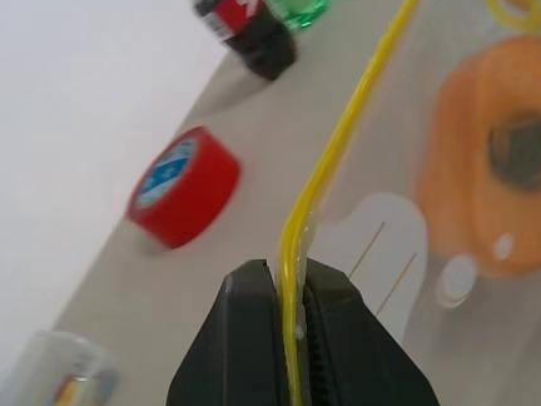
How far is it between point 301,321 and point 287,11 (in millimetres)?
508

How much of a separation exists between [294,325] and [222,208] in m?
0.34

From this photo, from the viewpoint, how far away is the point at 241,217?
1.284 feet

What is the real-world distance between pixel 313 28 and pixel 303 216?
478 millimetres

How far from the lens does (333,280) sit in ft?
0.26

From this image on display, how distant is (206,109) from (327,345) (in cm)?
57.5

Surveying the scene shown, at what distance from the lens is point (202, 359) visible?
2.60 inches

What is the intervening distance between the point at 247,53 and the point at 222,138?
90 millimetres

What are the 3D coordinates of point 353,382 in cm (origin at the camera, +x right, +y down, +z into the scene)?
(1.0, 2.3, 6.2)

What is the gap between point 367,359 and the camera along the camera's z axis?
0.07m

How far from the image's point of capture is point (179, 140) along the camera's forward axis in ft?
1.53

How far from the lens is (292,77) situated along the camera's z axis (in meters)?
0.49

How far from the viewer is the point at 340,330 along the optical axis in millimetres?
69

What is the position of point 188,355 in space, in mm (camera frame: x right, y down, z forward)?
(-12, 22, 69)

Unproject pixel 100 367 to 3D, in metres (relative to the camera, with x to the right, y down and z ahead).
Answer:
(-0.126, 0.123, 0.352)

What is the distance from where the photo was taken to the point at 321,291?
76mm

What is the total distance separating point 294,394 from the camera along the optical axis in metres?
0.07
